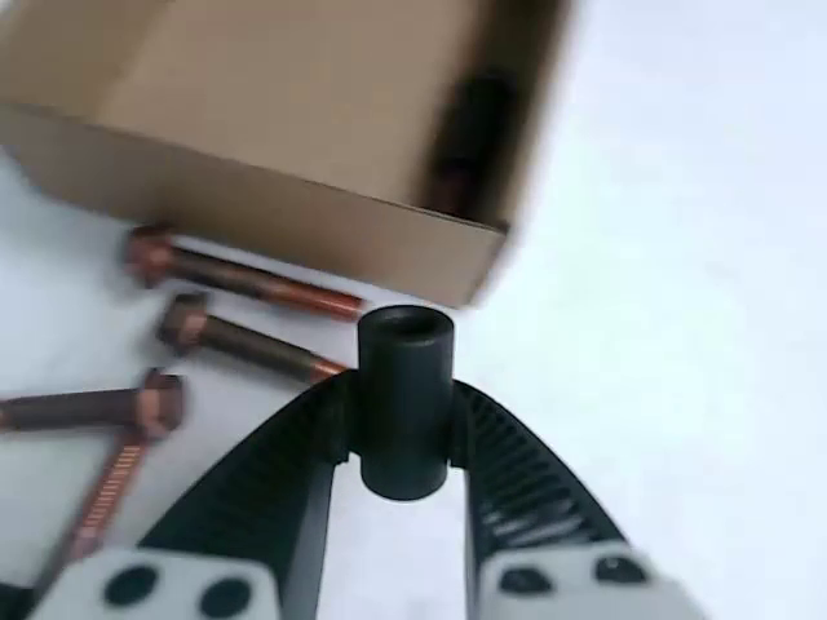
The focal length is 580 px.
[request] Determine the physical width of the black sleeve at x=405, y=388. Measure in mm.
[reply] 20 millimetres
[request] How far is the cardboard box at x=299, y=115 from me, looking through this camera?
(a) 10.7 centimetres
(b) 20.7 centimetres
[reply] b
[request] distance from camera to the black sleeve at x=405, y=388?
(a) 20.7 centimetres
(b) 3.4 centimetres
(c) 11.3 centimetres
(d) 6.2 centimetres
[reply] c
